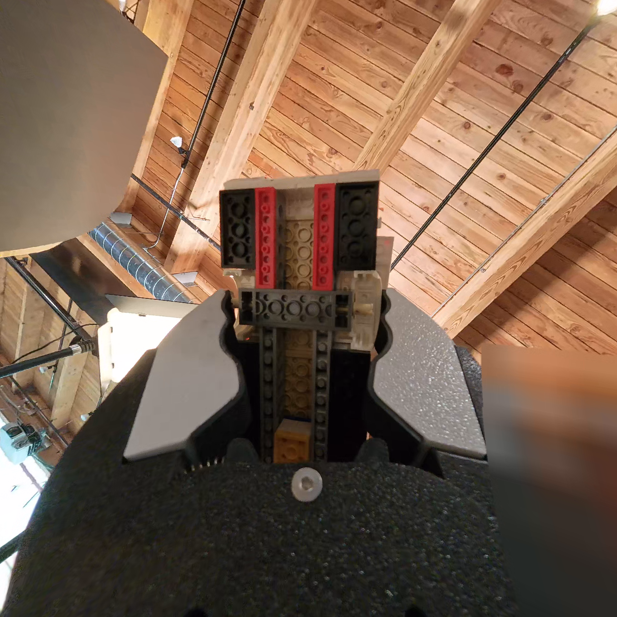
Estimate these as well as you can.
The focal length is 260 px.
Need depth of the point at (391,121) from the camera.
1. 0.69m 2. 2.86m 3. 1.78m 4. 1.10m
3
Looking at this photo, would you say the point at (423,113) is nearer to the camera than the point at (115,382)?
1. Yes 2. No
2
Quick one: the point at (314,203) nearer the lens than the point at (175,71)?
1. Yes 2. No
1
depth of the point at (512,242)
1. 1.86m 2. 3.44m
1
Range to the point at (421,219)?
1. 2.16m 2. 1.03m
1
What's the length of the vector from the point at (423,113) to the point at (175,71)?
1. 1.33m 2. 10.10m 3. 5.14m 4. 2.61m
4
